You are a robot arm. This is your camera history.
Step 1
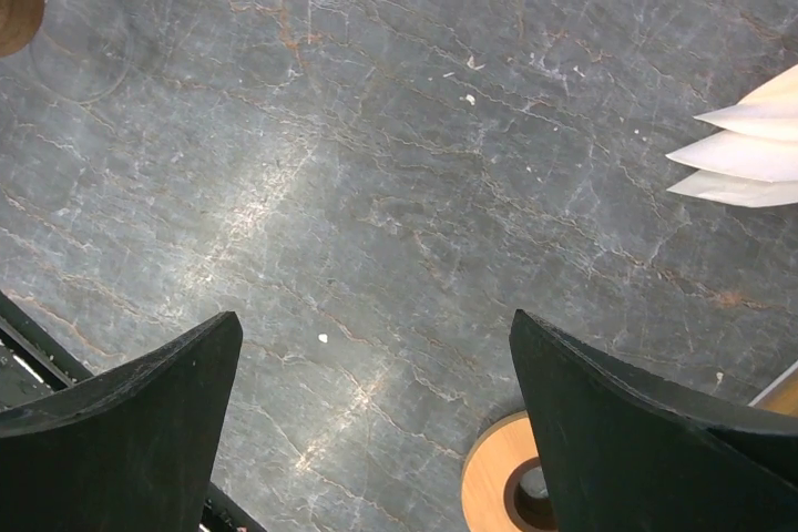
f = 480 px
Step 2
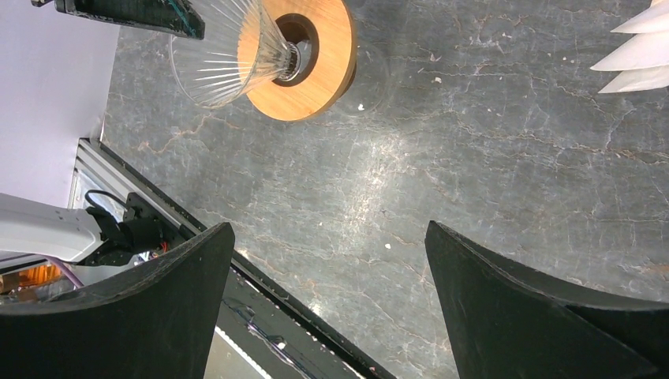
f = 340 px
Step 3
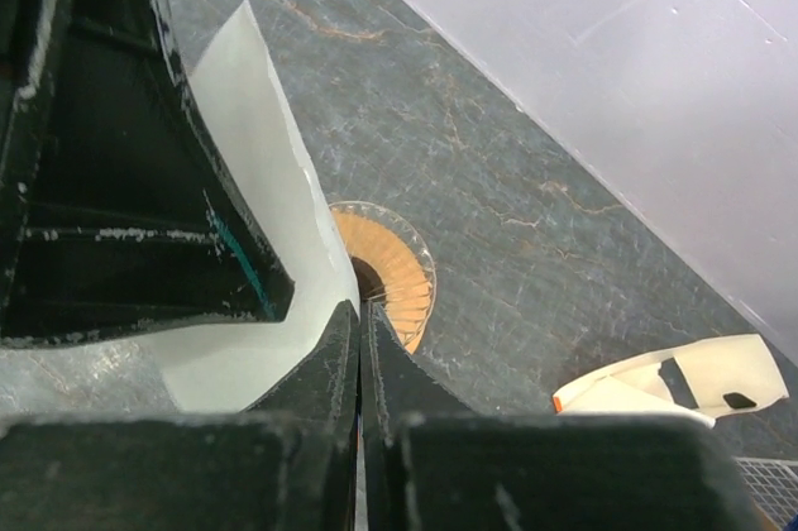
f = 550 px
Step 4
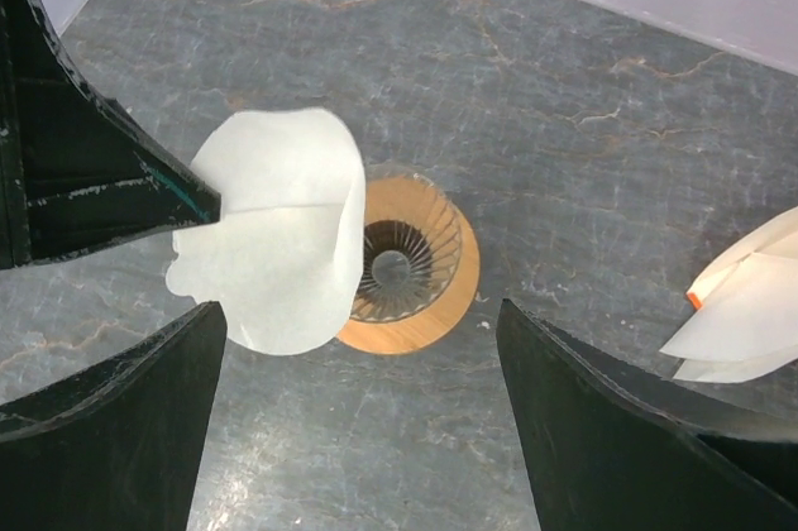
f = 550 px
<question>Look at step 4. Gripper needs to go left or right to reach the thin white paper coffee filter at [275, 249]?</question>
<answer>left</answer>
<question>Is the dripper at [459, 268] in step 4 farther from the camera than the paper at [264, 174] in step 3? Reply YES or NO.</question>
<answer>YES</answer>
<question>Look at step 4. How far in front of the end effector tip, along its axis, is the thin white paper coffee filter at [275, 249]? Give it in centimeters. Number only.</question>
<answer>7.0</answer>
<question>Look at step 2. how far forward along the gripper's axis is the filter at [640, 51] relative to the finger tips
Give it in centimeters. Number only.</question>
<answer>17.9</answer>
